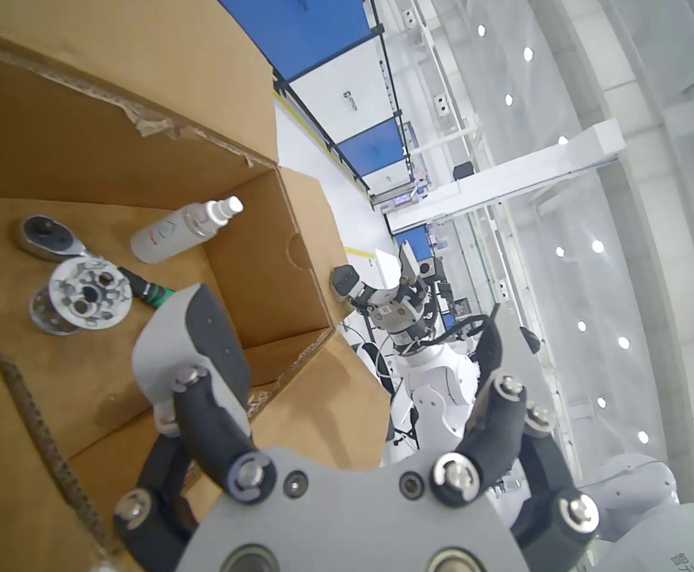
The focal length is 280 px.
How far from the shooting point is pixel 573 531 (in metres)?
0.052

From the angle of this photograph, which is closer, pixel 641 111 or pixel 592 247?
pixel 641 111

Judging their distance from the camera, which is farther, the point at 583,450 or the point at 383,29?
the point at 583,450

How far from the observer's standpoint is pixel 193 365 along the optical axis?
3.05 inches

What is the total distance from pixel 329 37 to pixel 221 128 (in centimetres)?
279.0

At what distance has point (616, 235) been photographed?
4000 millimetres

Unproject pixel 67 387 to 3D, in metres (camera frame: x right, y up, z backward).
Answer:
(-0.234, -0.085, -0.218)

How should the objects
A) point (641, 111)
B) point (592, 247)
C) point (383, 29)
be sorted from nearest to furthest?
point (383, 29)
point (641, 111)
point (592, 247)

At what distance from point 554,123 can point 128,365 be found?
19.536 ft

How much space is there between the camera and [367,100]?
3.059 metres

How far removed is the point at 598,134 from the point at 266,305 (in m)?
4.884

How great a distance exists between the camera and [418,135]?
5407 millimetres

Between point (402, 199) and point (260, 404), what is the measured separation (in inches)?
237.75

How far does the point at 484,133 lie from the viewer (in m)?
5.330

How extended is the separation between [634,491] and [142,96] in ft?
2.405

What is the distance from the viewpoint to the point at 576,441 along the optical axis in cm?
545.6

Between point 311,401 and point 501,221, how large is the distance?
678.6 cm

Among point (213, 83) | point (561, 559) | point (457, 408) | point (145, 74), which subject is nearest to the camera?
point (561, 559)

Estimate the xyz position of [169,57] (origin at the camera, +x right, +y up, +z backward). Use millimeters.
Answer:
(-133, 169, -197)

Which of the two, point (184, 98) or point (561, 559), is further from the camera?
point (184, 98)

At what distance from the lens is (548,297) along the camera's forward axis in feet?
18.392

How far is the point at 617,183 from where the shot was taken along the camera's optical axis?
3741 mm

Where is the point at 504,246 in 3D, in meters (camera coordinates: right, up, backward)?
(3.453, 0.878, -5.915)
